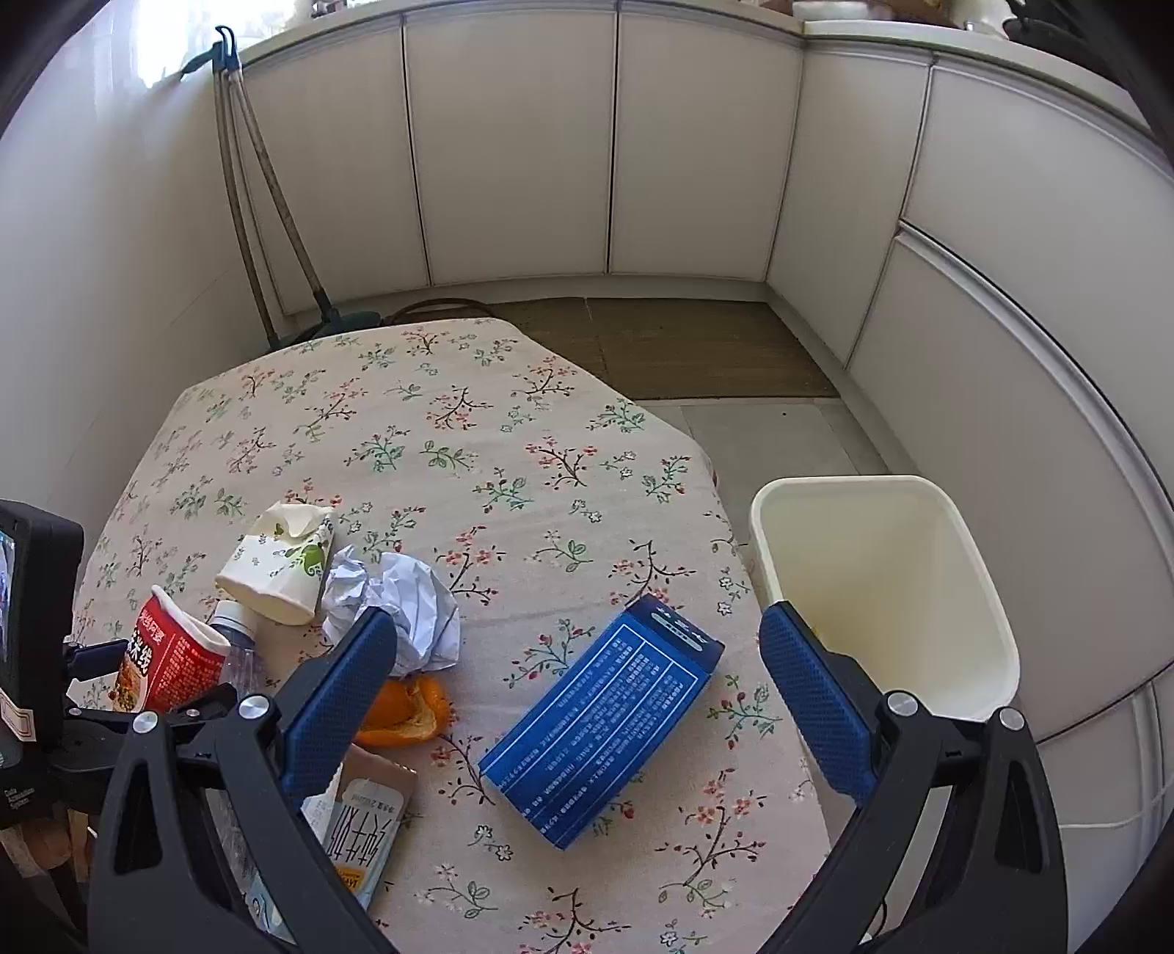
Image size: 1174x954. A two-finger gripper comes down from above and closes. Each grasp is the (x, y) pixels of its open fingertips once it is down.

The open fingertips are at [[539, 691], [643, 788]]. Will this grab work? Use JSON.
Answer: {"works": true}

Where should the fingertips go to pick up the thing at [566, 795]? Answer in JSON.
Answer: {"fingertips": [[554, 671], [670, 760]]}

